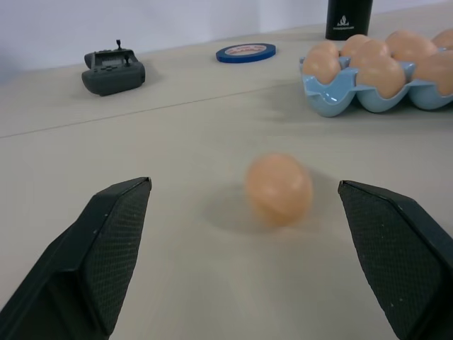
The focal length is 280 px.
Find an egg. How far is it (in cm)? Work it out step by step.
Pixel: (383, 74)
Edges: (363, 65), (403, 86)
Span in pixels = sqrt((403 - 363)**2 + (86 - 65)**2) = 45 px
Physical span ~ 4.1 cm
Depth = focal length * physical span / span in pixels = 280 * 4.1 / 45 = 25.5 cm
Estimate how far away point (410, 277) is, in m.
0.065
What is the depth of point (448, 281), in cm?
5.6
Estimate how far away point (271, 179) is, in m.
0.143
